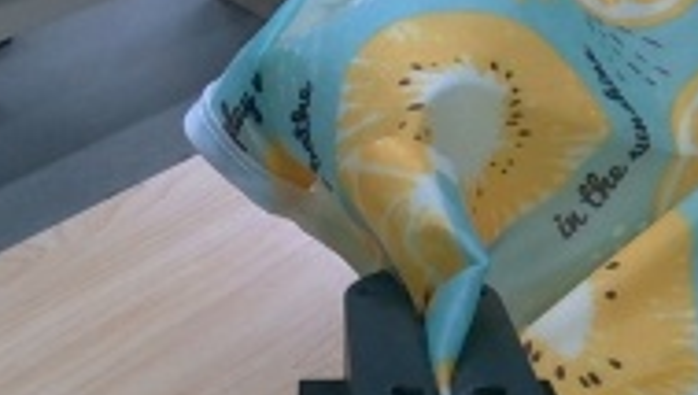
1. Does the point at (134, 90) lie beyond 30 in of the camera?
Yes
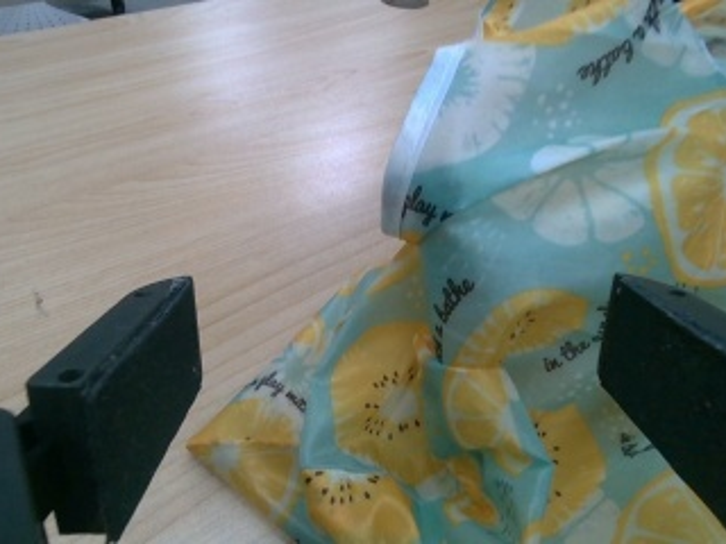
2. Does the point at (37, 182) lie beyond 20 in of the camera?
No
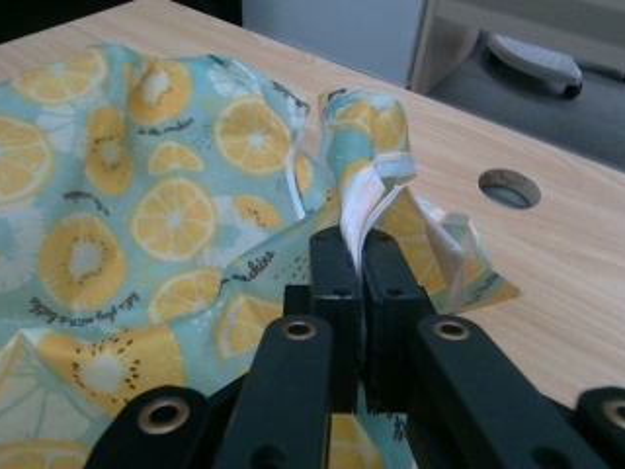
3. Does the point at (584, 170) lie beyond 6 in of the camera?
Yes
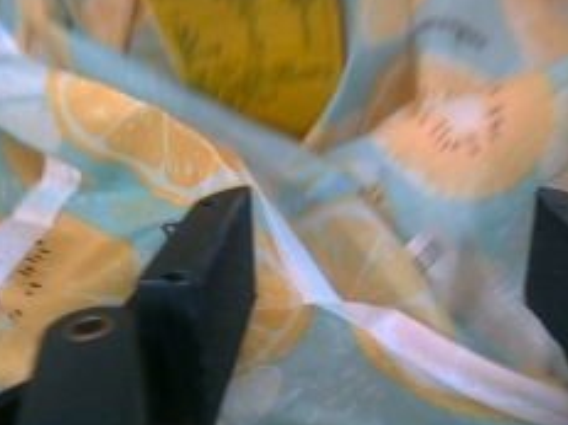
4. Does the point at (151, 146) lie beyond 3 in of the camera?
Yes
